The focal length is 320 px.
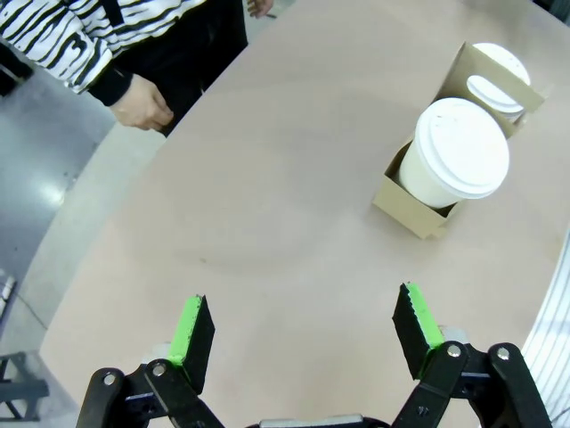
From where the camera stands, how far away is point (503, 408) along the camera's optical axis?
6.6 cm

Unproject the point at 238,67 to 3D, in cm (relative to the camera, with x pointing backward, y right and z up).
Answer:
(-50.4, -7.9, 25.6)

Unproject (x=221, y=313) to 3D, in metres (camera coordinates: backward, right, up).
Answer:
(-0.396, -0.081, -0.121)

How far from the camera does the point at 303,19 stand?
0.523 m

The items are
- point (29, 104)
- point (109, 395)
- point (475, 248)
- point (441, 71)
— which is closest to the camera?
point (109, 395)

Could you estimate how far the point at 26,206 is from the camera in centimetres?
161.2

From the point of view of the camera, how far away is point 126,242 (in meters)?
0.442

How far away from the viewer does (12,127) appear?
1.889m

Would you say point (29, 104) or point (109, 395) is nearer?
point (109, 395)

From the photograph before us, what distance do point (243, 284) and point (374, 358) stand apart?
18.8 centimetres

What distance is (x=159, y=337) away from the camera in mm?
397

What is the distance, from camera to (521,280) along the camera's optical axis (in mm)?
350

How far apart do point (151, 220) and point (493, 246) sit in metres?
0.482

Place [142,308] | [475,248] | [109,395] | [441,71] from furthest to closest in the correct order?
[441,71] > [142,308] > [475,248] > [109,395]

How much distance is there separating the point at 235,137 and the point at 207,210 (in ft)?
0.384

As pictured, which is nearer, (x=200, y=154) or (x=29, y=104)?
(x=200, y=154)

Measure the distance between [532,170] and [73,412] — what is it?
2.082 m

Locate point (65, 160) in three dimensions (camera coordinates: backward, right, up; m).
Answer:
(-1.645, -1.348, 0.355)

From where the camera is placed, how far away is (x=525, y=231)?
0.367 metres

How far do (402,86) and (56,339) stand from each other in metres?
0.695

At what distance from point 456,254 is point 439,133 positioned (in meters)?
0.193

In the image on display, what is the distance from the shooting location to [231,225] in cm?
42.8
